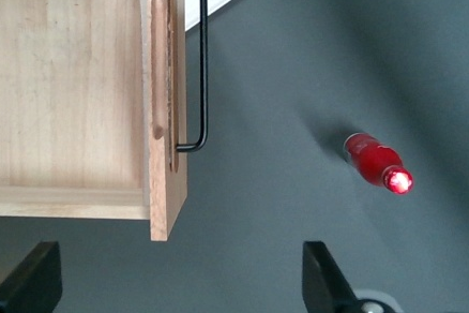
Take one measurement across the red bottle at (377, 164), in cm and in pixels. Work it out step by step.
Physical size ≈ 4.8 cm
Edges: (368, 180), (388, 147)
Apparent size = √((388 − 368)² + (180 − 147)²) = 39 px
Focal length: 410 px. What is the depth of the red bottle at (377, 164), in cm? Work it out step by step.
Depth = focal length × physical size / apparent size = 410 × 4.8 / 39 = 50.5 cm
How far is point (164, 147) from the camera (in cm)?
36.0
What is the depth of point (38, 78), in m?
0.467
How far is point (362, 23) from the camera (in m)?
0.619
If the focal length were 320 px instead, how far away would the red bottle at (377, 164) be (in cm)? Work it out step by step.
Depth = focal length × physical size / apparent size = 320 × 4.8 / 39 = 39.4 cm
